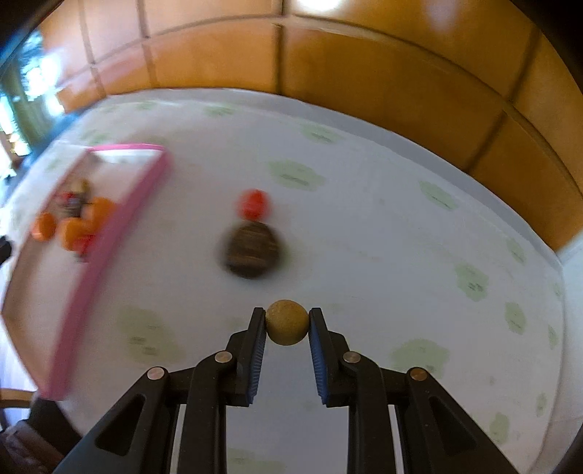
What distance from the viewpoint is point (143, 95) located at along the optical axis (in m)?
0.365

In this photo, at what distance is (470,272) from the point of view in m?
0.188

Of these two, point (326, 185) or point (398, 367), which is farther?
point (326, 185)

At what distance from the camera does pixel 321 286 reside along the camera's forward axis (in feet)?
0.579

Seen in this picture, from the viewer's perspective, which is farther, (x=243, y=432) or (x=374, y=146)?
(x=374, y=146)

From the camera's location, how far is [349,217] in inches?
8.20

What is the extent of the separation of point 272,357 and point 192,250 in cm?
11.2

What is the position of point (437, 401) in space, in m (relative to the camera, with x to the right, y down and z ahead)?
(0.049, 0.048, 0.049)

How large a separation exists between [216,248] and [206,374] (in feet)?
0.437

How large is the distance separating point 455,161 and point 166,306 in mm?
457

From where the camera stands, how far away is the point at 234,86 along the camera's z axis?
348 millimetres

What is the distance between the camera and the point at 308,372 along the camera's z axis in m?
0.145

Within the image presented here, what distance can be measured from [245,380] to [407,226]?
8.30 inches

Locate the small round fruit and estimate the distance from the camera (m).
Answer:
(286, 322), 0.107 m

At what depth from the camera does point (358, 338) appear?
0.158 m

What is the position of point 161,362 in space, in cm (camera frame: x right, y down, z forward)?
(-9.7, 8.3, 13.9)

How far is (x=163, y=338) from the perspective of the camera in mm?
148

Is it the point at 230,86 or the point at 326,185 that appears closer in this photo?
the point at 326,185
